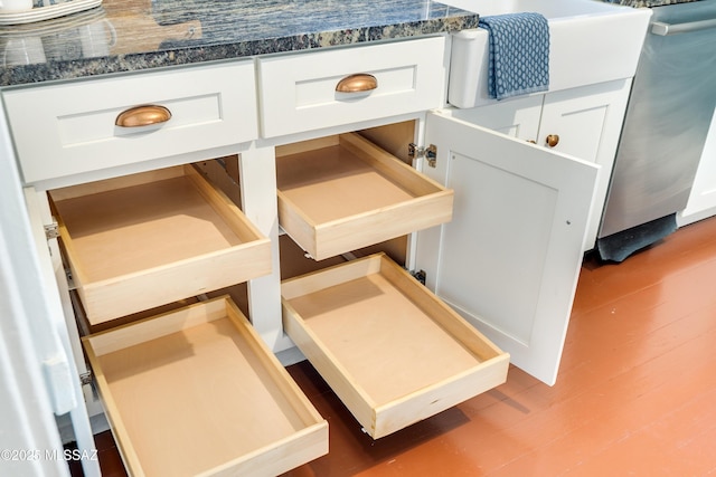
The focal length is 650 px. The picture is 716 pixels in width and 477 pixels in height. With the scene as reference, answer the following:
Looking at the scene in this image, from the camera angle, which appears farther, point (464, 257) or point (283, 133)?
point (464, 257)

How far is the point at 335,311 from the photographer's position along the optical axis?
5.51 feet

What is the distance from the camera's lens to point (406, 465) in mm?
1462

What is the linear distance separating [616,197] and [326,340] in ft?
3.68

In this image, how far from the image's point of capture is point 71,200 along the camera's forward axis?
1.56m

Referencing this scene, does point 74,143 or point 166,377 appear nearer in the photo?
point 74,143

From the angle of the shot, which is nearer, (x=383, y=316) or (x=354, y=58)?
(x=354, y=58)

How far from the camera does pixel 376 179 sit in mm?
1711

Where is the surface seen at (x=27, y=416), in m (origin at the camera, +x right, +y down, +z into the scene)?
(-0.25, 0.13, 0.48)

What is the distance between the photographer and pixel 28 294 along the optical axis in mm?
459

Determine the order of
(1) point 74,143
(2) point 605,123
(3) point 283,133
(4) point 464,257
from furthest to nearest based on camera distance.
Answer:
1. (2) point 605,123
2. (4) point 464,257
3. (3) point 283,133
4. (1) point 74,143

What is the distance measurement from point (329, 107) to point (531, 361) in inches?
29.1

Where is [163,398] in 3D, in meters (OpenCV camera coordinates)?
(-0.41, 0.34, 1.38)

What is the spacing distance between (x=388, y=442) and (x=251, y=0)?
111 cm

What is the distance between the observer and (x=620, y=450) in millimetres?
1512

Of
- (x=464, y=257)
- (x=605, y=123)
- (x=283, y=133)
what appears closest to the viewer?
(x=283, y=133)

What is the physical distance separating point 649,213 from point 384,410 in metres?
1.42

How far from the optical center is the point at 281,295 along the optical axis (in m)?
1.63

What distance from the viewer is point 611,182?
2.07 metres

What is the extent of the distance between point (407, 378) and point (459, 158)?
523mm

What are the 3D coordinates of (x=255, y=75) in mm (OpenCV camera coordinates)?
(-204, -325, 1289)

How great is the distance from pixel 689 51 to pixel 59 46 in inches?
69.0

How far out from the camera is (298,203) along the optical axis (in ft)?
5.19
